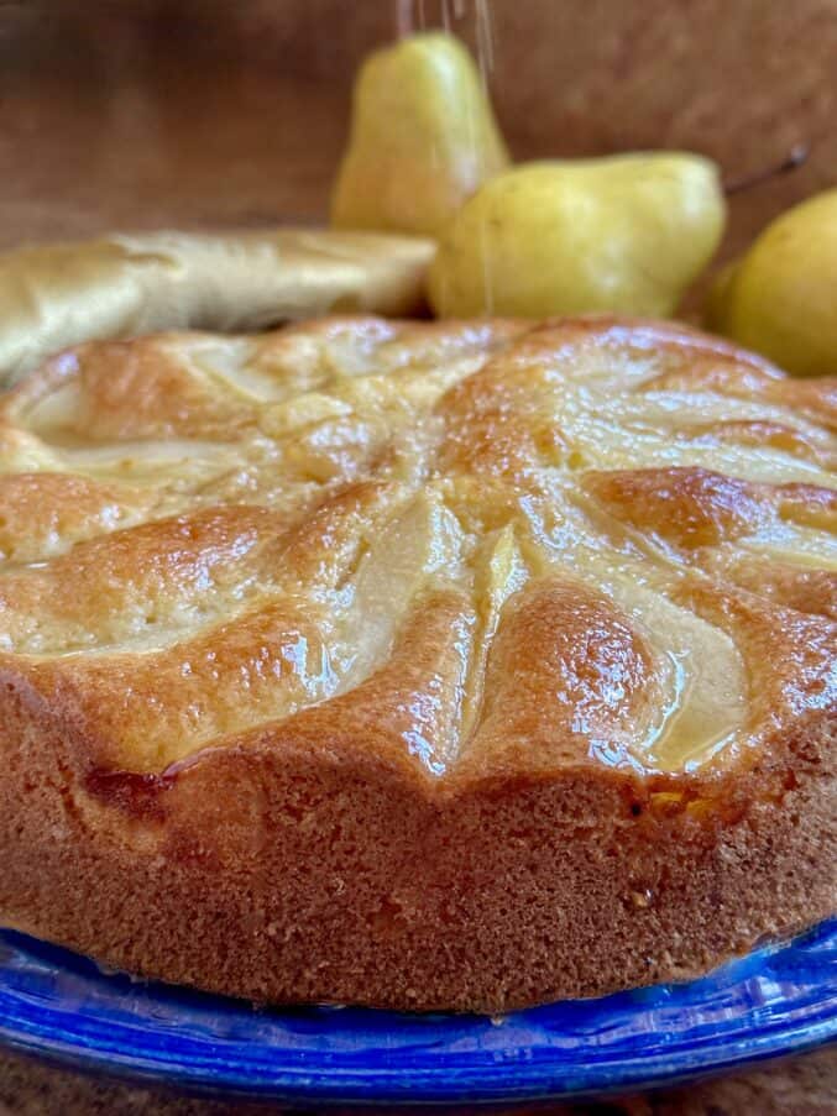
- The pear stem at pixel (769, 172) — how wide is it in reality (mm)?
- around 4 mm
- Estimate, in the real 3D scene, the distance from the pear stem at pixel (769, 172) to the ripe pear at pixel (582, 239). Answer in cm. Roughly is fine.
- around 8 cm
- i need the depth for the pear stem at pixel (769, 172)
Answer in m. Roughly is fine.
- around 0.55 m
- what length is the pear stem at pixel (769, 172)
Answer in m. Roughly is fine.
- around 0.03 m
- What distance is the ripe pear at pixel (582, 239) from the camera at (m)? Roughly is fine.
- around 0.51 m
